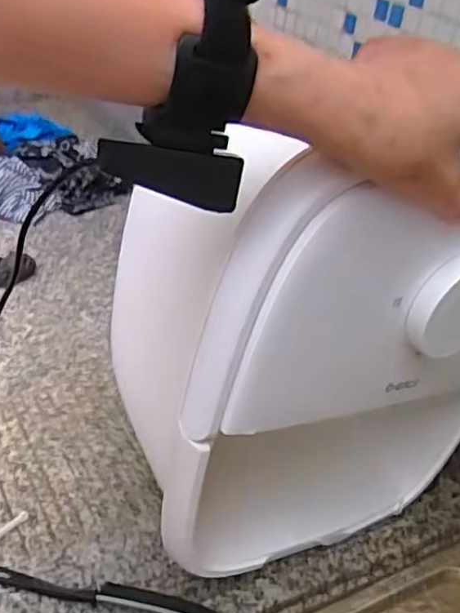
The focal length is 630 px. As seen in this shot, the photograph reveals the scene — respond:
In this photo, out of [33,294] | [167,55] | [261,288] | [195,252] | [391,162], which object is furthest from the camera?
[33,294]

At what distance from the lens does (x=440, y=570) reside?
23.12 inches

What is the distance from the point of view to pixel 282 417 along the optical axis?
42.0cm

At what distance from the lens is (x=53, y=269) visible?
0.961 metres

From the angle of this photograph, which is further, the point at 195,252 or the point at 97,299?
the point at 97,299

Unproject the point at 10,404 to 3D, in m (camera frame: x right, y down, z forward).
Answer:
(-0.257, 0.114, 0.712)

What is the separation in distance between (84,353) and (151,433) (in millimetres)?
298

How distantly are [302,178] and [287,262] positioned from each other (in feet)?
0.150

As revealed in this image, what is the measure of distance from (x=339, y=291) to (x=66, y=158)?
0.865m

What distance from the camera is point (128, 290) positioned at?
1.829 ft

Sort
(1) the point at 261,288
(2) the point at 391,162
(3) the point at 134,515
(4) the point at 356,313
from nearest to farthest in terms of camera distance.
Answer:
1. (2) the point at 391,162
2. (1) the point at 261,288
3. (4) the point at 356,313
4. (3) the point at 134,515

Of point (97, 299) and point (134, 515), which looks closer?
point (134, 515)

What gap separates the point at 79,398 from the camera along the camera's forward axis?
28.75 inches

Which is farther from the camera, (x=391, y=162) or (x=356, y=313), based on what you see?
(x=356, y=313)

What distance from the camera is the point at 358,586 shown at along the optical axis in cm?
56.6

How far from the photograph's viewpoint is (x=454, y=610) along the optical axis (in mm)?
564

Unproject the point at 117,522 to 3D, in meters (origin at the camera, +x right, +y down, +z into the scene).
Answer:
(-0.111, 0.213, 0.592)

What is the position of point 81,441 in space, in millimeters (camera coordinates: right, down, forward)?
(-165, 151, 676)

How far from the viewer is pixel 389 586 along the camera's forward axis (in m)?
0.570

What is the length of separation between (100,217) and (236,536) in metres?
0.727

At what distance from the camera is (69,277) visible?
3.098 ft

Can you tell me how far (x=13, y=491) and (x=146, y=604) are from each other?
191 millimetres

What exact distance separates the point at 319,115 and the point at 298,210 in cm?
6.4
